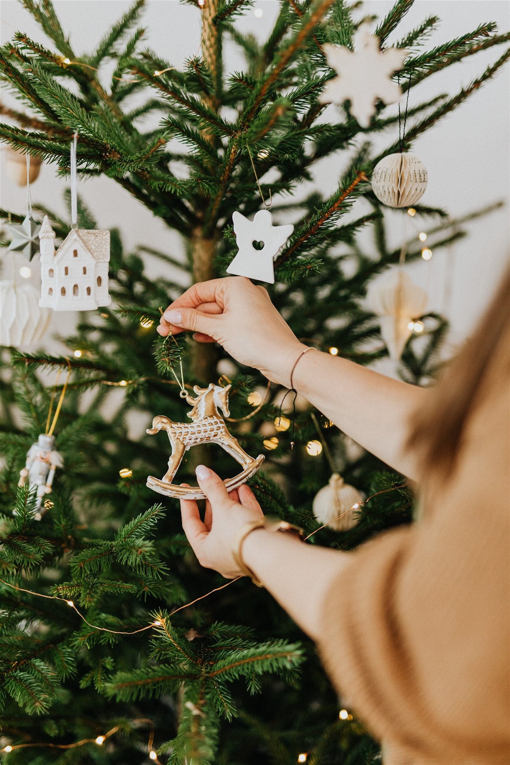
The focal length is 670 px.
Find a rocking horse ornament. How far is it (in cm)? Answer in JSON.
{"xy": [200, 434], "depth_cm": 64.8}
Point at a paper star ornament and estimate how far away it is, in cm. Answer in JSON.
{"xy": [363, 77], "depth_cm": 56.6}
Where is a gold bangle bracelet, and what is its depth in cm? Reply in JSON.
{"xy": [252, 528], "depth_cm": 52.1}
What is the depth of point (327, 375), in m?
0.616
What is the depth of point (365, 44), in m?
0.572
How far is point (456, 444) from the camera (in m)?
0.430
